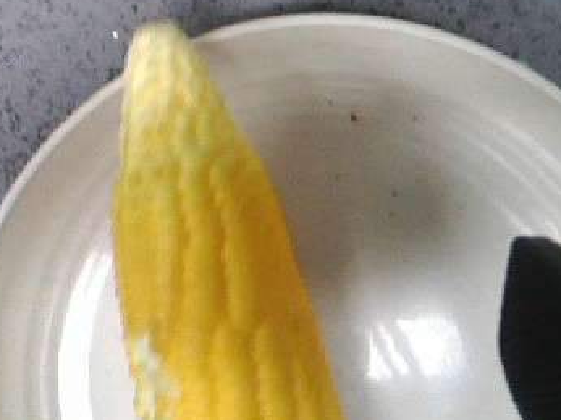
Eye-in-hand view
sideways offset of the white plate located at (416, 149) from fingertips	right by 5.1 centimetres
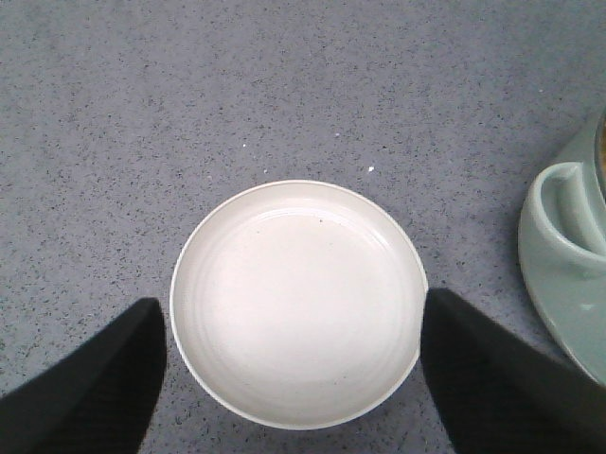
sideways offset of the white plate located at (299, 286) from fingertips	right by 1.2 centimetres
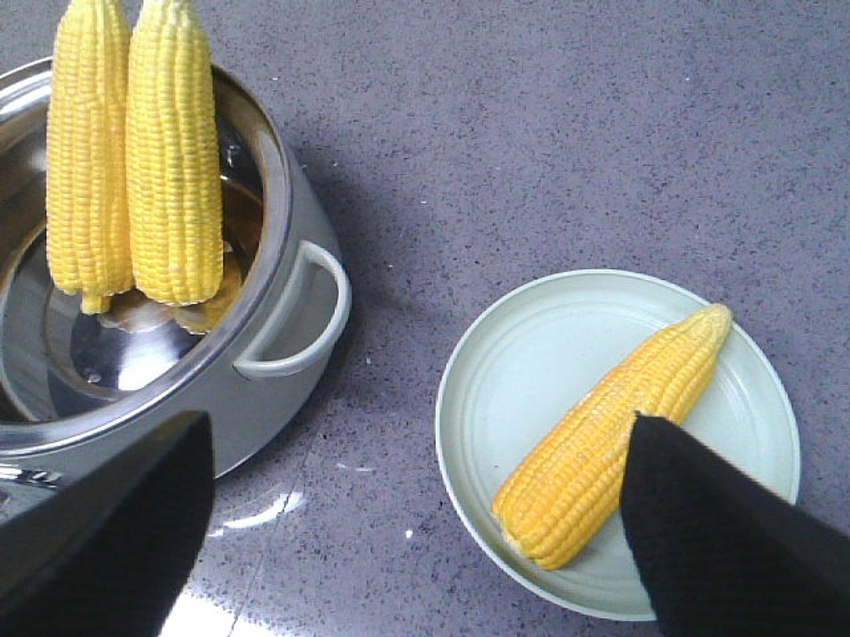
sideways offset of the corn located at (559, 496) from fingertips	right by 7.0 centimetres
